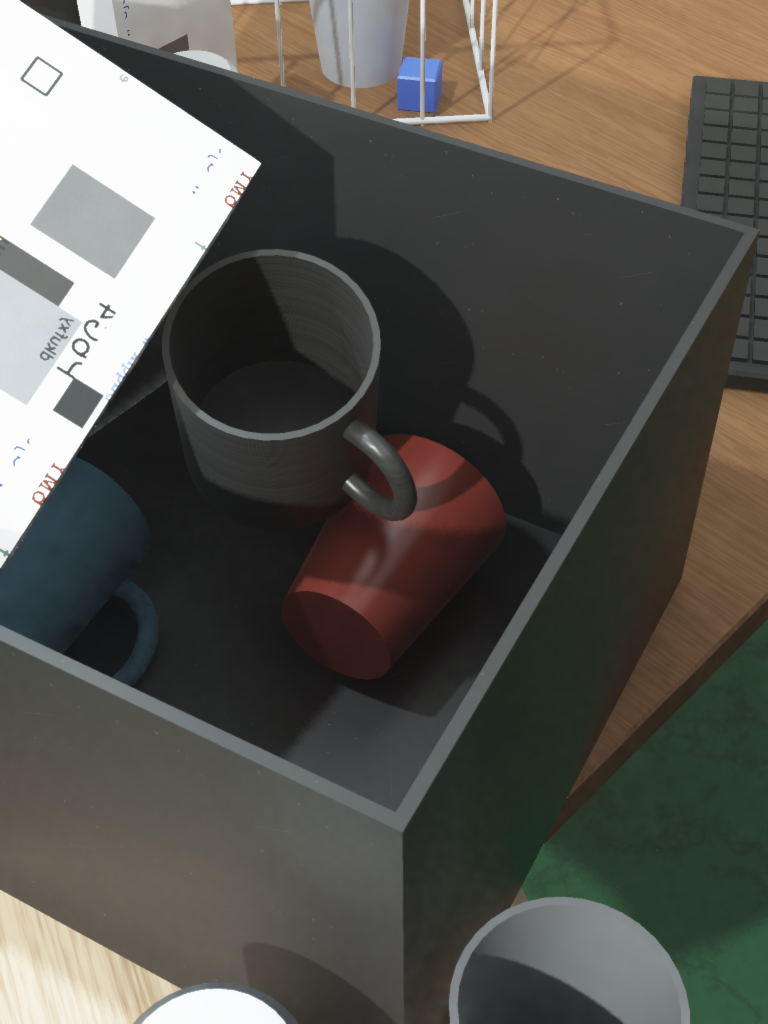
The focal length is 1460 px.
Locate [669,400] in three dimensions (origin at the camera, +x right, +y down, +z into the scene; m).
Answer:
(0.104, -0.041, 0.532)

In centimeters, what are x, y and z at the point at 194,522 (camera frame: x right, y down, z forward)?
(-9.9, 0.6, 76.6)

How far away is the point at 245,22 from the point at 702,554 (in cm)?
58.7

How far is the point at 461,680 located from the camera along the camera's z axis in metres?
0.698

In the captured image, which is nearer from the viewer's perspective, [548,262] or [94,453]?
[548,262]

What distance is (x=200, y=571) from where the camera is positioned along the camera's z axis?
0.744 metres

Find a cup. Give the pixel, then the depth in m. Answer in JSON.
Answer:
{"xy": [393, 563], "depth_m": 0.656}

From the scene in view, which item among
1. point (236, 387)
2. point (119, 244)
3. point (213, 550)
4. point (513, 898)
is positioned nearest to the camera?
point (119, 244)

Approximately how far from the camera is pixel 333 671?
0.702m

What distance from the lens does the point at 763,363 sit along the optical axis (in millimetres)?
825

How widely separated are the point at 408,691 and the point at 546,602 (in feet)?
0.784

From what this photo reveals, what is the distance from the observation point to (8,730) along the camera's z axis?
497 mm

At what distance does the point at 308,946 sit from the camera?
0.498m

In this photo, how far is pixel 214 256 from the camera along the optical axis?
74.0 centimetres

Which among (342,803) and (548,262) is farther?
(548,262)

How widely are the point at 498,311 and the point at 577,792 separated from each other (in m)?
0.223

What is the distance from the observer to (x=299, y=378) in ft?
2.297

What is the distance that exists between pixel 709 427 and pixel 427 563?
0.139 meters

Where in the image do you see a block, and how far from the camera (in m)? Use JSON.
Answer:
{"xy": [412, 84], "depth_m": 1.002}
